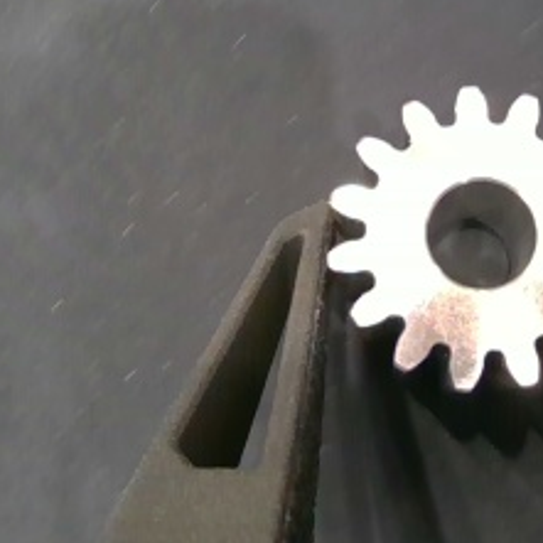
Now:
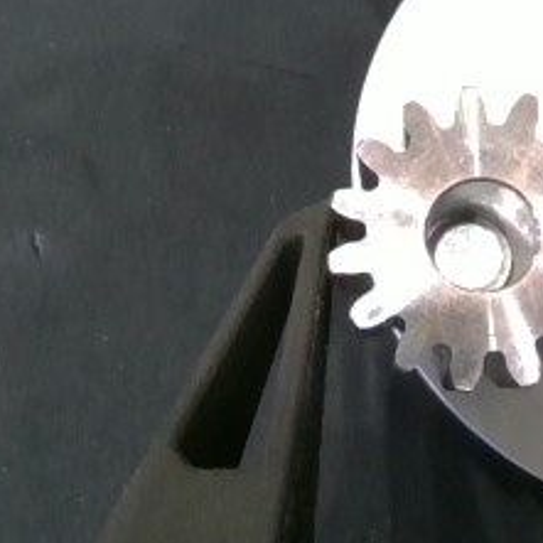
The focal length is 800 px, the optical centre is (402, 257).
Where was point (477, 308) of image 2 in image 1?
moved
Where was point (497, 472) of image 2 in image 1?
out of view
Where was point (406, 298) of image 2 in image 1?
moved
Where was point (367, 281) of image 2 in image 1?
on the gripper
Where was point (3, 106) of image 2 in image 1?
out of view
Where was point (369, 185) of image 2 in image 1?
on the gripper
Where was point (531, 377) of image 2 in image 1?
on the gripper
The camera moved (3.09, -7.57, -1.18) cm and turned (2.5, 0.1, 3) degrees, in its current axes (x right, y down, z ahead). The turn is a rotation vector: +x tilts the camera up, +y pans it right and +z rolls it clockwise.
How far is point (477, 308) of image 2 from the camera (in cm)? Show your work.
Same point in image 1: it moved, so can't triangulate
Estimated depth: about 10.3 cm
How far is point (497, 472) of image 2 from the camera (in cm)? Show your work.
Same point in image 1: out of view, so can't triangulate
Estimated depth: about 15.6 cm
